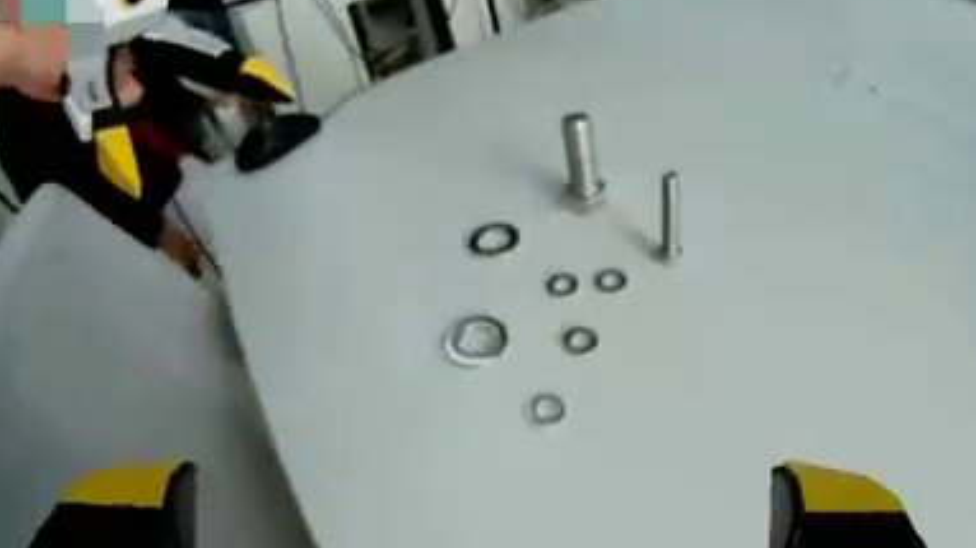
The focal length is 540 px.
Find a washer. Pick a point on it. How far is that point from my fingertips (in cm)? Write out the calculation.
Where the fingertips would meet: at (473, 484), depth ≈ 12.5 cm
Washer: at (475, 340), depth ≈ 30.0 cm
Forward = object depth - fingertip depth = 30.0 - 12.5 = 17.5 cm
Right of the fingertips ≈ 0.6 cm
Down from the fingertips ≈ -0.4 cm
Distance = sqrt(forward^2 + right^2 + down^2) = sqrt(17.5^2 + 0.6^2 + (-0.4)^2) = 17.5 cm
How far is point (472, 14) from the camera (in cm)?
220.2
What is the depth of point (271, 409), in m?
0.291
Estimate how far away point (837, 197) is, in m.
0.311
